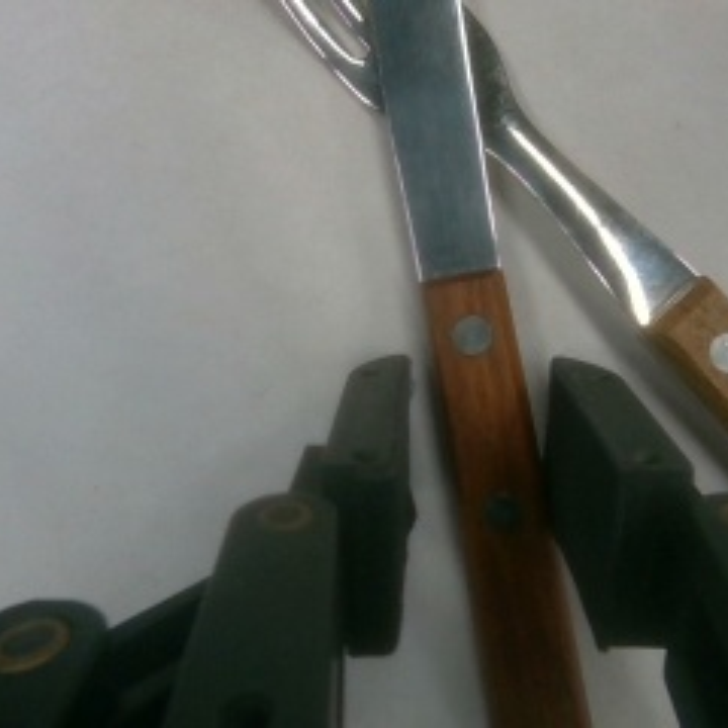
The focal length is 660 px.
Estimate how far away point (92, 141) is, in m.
0.113
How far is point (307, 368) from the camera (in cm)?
11.1
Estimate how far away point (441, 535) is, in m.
0.111
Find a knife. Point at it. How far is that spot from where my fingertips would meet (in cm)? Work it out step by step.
Where the fingertips would meet: pixel (472, 402), depth: about 11.2 cm
Knife: pixel (423, 65), depth: about 10.5 cm
Ahead = object depth - fingertip depth = 10.5 - 11.2 = -0.7 cm
Right of the fingertips: about -0.8 cm
Down from the fingertips: about -5.4 cm
Total distance = sqrt(ahead^2 + right^2 + down^2) = sqrt((-0.7)^2 + (-0.8)^2 + (-5.4)^2) = 5.5 cm
